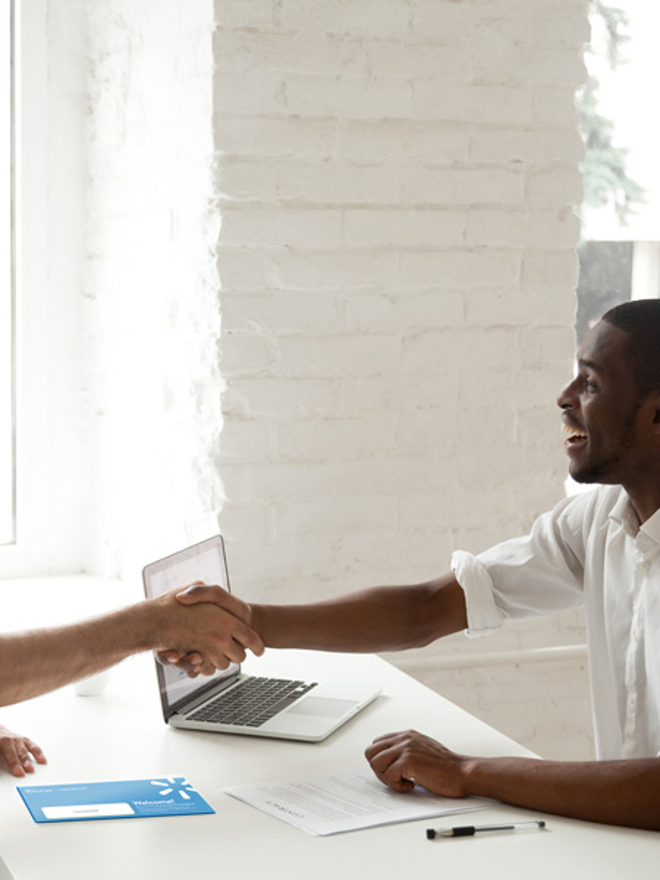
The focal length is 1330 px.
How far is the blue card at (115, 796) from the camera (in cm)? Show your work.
Edge pixels: (24, 804), (200, 794)
Real size parallel to the image plane ~ 21.6 cm
Apparent size = sqrt((200 - 24)**2 + (804 - 794)**2) = 176 px
Distance from the camera = focal length * real size / apparent size = 1330 * 21.6 / 176 = 163.2 cm
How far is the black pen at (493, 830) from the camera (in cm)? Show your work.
Edge pixels: (425, 834), (546, 823)
Real size parallel to the image plane ~ 14.0 cm
Apparent size = sqrt((546 - 425)**2 + (834 - 823)**2) = 121 px
Distance from the camera = focal length * real size / apparent size = 1330 * 14.0 / 121 = 153.9 cm
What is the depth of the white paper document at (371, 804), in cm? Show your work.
Edge pixels: (225, 791), (488, 806)
Real size parallel to the image plane ~ 32.2 cm
Apparent size = sqrt((488 - 225)**2 + (806 - 791)**2) = 263 px
Distance from the camera = focal length * real size / apparent size = 1330 * 32.2 / 263 = 162.8 cm
